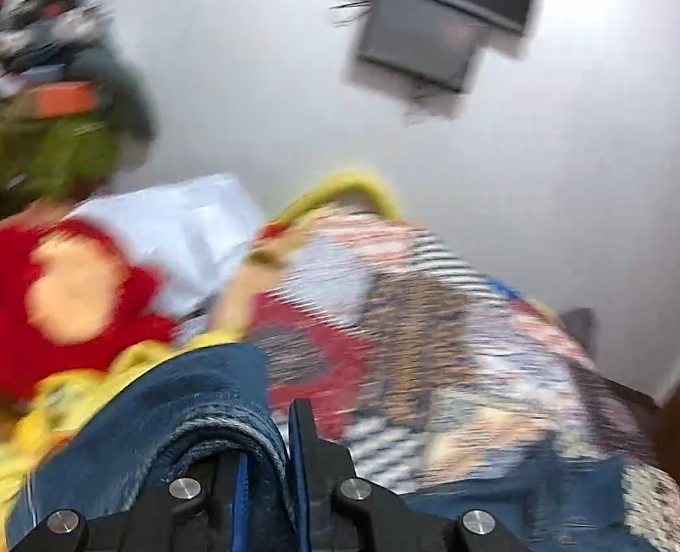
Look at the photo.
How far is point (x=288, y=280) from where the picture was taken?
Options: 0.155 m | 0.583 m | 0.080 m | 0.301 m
0.583 m
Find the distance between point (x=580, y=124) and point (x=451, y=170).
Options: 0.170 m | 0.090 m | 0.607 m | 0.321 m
0.607 m
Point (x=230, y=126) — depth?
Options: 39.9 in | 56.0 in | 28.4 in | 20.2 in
56.0 in
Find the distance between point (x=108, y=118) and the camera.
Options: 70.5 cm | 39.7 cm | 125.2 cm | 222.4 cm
125.2 cm
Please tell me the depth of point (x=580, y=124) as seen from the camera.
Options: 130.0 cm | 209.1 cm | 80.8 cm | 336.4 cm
130.0 cm
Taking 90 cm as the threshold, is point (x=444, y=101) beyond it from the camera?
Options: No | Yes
Yes
